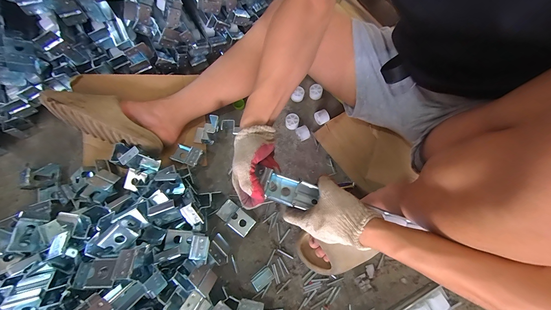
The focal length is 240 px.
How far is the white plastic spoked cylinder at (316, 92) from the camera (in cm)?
65.4
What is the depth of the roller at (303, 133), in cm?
60.1
